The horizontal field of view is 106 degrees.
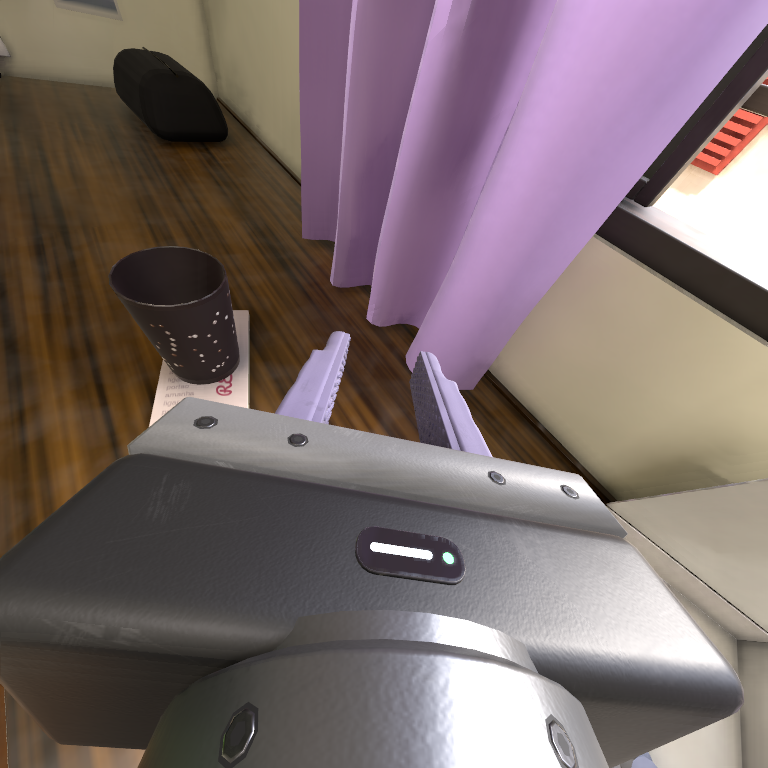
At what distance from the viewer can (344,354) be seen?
0.152 m

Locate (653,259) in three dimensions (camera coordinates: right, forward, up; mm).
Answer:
(273, 291, 126)

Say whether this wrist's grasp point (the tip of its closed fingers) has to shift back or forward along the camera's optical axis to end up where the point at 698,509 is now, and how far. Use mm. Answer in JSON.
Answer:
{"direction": "forward", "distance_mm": 85}

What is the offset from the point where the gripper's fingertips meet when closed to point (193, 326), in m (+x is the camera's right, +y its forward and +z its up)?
(-0.186, 0.098, 0.041)

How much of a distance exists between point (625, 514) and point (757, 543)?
0.323ft

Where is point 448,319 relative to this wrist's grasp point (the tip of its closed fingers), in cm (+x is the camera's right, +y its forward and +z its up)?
(7.8, 15.4, 6.0)

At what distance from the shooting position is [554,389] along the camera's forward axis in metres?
0.415

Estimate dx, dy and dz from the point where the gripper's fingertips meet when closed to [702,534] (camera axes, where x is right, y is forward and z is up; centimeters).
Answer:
(31.5, 9.9, -16.4)

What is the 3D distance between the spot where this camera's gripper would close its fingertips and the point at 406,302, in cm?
30.2

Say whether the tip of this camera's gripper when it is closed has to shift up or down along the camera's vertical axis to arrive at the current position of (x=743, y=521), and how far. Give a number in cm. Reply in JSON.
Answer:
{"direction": "down", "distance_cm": 13.4}

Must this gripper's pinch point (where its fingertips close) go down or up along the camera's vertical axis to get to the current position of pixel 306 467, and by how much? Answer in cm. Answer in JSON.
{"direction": "down", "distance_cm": 3.4}

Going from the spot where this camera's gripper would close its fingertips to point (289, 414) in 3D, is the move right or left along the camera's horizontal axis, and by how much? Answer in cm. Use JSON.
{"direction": "left", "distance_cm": 2.8}

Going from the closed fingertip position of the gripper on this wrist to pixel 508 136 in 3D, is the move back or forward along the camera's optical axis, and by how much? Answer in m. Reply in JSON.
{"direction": "forward", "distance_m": 0.048}

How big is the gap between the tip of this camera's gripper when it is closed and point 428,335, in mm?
209

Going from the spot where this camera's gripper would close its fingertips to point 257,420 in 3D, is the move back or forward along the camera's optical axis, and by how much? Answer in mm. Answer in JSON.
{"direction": "back", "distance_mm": 115}

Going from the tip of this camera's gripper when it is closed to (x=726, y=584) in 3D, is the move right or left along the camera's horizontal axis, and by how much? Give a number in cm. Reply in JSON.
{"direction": "right", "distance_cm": 36.1}

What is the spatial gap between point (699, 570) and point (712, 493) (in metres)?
0.140

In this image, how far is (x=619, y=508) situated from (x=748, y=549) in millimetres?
95

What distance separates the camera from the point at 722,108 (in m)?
0.243

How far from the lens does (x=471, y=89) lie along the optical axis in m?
0.269
